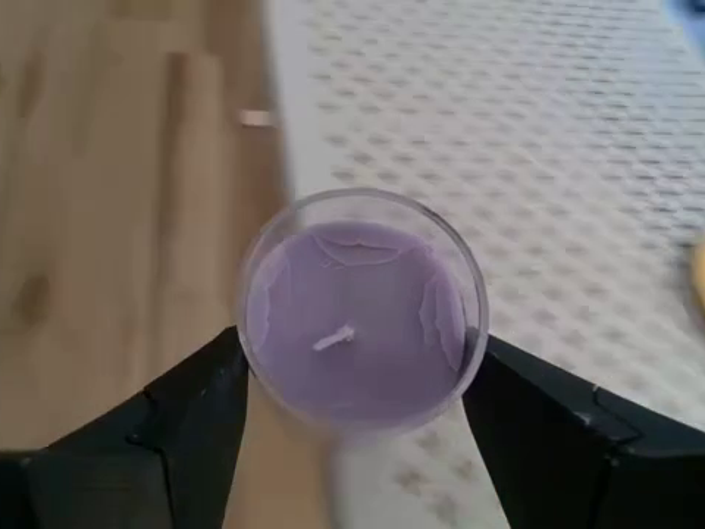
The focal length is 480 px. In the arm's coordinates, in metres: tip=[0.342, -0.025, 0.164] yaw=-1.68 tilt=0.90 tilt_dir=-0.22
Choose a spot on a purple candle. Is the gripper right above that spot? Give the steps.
Purple candle: at (362, 326)
Going straight down, the gripper lands at: (362, 346)
Offset right in the picture: about -0.003 m
Offset up in the picture: about 0.000 m
Picture right, in the arm's axes = (cos(yaw), sin(yaw)) = (cos(-1.68), sin(-1.68)) = (-0.109, -0.994)
Picture up, in the arm's axes = (-sin(yaw), cos(yaw)) = (0.994, -0.109)
Move = offset right * picture right + offset up * picture up = -0.003 * (-0.109, -0.994) + 0.000 * (0.994, -0.109) = (0.000, 0.003) m
New position = tip + move = (0.342, -0.025) + (0.000, 0.003) = (0.342, -0.022) m
Distance to move = sqrt(0.000^2 + 0.003^2) = 0.003 m
Lined up (within 0.02 m)? 0.003 < 0.02, so yes
